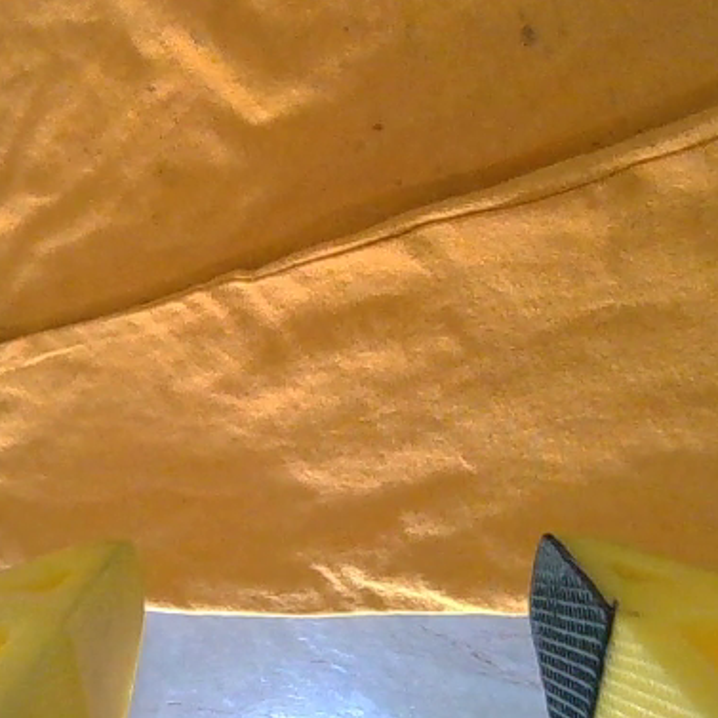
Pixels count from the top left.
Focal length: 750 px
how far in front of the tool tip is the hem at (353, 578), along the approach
About 4.0 inches.
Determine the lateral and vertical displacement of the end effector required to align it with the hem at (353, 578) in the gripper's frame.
Move the gripper 0.3 inches to the right and 4.3 inches down.
